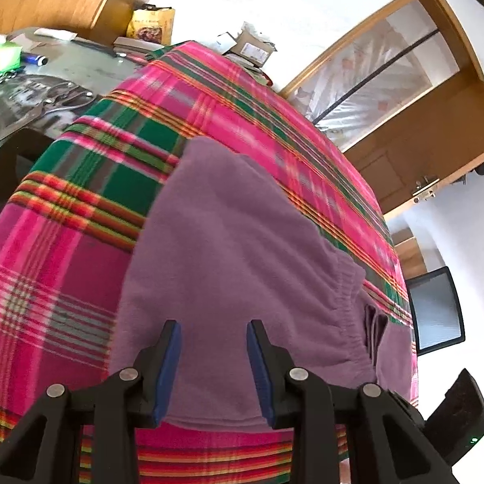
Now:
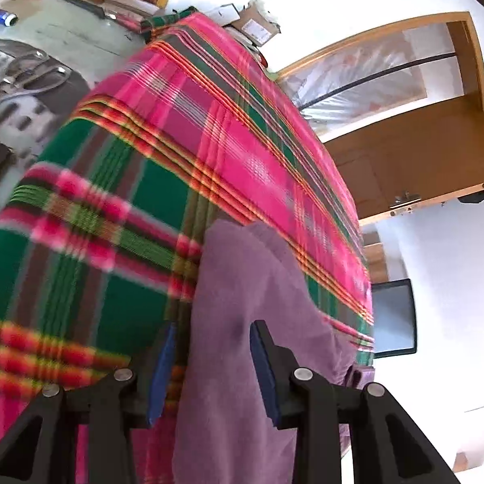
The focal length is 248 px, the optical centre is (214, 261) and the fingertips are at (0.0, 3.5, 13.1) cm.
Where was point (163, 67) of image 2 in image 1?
[159, 75]
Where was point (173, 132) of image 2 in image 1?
[167, 107]
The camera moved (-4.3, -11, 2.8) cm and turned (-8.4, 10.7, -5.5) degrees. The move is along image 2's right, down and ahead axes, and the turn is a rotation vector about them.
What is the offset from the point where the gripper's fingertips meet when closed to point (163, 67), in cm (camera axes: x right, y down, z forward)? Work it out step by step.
Match in image 1: (159, 75)
Lens distortion: too large to triangulate
Depth by eye ≈ 16.9 cm
Right of the camera ≈ -4.5 cm
Down from the camera ≈ -17.4 cm
From the fingertips = (right, down, depth) − fingertips = (-4.5, -17.4, 16.9) − (0.0, 3.5, 13.1) = (-4.5, -20.9, 3.8) cm
Would closing now pinch that exact spot? no
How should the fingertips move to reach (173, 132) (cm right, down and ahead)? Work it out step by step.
Match in image 1: (167, 107)
Lens distortion: too large to triangulate
Depth by eye ≈ 16.3 cm
Right of the camera ≈ -3.0 cm
Down from the camera ≈ -9.4 cm
From the fingertips = (right, down, depth) − fingertips = (-3.0, -9.4, 16.3) − (0.0, 3.5, 13.1) = (-3.0, -12.9, 3.2) cm
Would closing now pinch that exact spot? no
